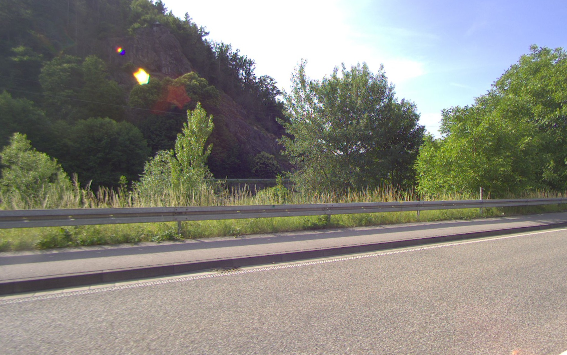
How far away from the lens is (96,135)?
2321 inches

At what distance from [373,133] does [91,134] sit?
5384cm

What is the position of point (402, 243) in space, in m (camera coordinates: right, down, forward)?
(2.75, 1.46, 7.24)

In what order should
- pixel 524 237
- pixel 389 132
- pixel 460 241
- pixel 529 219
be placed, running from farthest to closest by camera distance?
pixel 389 132, pixel 529 219, pixel 524 237, pixel 460 241

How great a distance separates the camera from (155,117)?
76.5 meters

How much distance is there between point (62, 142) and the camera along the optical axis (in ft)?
184

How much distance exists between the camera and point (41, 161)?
1858 centimetres

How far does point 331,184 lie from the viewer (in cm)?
3054

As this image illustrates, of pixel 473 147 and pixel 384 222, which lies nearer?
pixel 384 222

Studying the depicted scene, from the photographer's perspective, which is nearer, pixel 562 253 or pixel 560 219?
pixel 562 253

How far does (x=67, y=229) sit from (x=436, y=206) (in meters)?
11.3

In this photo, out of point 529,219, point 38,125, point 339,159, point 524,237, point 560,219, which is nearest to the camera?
point 524,237

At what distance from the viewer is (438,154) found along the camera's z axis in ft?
46.3

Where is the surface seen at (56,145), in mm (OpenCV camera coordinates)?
(-39174, -5218, 55627)

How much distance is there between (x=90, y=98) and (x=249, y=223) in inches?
3075

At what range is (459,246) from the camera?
7.09 m

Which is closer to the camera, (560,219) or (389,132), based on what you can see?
(560,219)

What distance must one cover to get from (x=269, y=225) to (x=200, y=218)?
1671 mm

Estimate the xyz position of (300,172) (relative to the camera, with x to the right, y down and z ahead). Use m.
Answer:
(1.55, -0.46, 28.59)

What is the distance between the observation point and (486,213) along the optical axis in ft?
40.2

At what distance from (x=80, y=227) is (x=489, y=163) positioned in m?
15.1

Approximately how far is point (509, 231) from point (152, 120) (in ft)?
258

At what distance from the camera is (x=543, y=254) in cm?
620
